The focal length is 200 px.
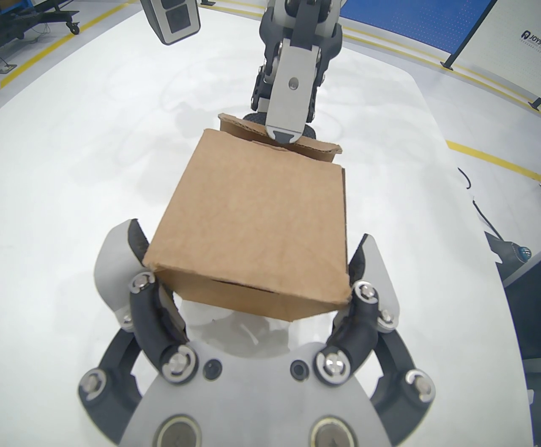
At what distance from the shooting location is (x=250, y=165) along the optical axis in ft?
0.324

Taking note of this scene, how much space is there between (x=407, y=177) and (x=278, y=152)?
0.749 feet

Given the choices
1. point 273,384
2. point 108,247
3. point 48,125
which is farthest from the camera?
point 48,125

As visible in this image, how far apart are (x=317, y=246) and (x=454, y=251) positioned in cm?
22.4

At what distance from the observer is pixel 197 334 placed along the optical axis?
13.2cm

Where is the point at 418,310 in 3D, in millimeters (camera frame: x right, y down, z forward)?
(138, 72, 167)

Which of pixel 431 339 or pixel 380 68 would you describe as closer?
pixel 431 339

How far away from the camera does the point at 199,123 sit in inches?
9.06

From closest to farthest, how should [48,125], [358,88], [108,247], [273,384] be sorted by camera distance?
1. [273,384]
2. [108,247]
3. [48,125]
4. [358,88]

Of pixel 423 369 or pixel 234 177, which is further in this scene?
pixel 423 369

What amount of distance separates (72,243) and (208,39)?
396 mm

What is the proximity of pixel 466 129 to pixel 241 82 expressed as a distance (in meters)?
2.185

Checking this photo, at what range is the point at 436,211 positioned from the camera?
0.232 m

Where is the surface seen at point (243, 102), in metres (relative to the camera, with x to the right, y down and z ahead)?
(-0.020, -0.164, 0.263)

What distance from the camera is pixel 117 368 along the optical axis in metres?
0.067

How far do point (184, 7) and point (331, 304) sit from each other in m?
0.206

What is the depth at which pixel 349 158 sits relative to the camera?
0.247 meters

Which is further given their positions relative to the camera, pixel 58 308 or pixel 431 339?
pixel 431 339

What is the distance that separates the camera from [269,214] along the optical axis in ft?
0.293

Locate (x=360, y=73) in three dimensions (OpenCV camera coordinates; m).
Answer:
(0.200, -0.300, 0.378)

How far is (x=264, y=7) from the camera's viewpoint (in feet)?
6.763

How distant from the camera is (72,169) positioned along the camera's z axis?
17.5cm

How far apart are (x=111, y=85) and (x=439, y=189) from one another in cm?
43.9
